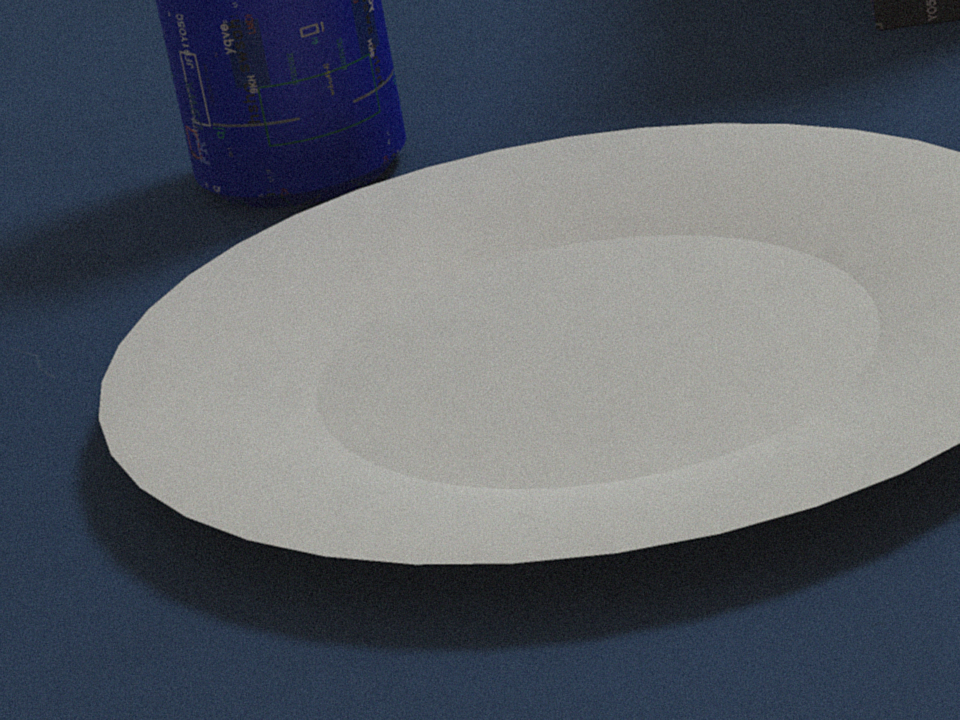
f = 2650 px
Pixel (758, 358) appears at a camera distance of 59.2 centimeters.
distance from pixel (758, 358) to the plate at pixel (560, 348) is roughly 4.9 centimeters
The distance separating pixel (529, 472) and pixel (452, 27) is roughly 32.5 centimeters.
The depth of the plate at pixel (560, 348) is 61.3 centimeters.
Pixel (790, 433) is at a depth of 55.3 centimeters.
